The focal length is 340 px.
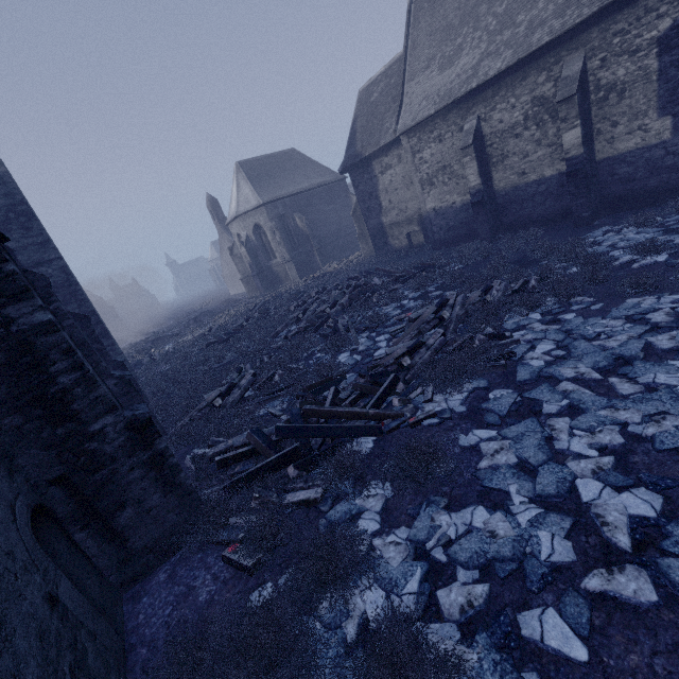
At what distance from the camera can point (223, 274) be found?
50.8 m

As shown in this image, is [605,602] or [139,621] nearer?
[605,602]

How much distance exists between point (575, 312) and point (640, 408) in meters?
3.75

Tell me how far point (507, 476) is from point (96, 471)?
5471 mm

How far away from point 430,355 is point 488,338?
142 centimetres

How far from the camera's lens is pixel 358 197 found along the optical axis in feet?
83.0

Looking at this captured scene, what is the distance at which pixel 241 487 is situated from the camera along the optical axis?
18.8 ft

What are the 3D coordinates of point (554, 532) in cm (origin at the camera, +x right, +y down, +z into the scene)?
(219, 196, 346)

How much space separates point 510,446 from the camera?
15.4ft

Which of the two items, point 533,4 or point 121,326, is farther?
point 121,326

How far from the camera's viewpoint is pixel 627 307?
22.4ft

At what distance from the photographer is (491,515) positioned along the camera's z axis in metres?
3.92

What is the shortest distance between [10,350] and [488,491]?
6112 millimetres

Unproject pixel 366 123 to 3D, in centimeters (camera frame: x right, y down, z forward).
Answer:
(183, -1462, 2298)

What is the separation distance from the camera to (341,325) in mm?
12008

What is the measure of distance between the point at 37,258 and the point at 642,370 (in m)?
19.0

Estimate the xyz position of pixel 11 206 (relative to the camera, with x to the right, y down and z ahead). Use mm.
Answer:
(-12641, -5126, 13070)

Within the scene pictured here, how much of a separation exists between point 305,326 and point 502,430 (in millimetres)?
9771

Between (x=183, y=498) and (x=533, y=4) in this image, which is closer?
(x=183, y=498)

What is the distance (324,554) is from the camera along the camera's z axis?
402cm

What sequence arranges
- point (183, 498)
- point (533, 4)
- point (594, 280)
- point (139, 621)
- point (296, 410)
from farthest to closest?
point (533, 4)
point (594, 280)
point (296, 410)
point (183, 498)
point (139, 621)

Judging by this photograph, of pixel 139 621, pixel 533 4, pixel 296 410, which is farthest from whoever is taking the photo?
pixel 533 4

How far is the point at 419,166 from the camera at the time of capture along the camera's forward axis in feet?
64.0
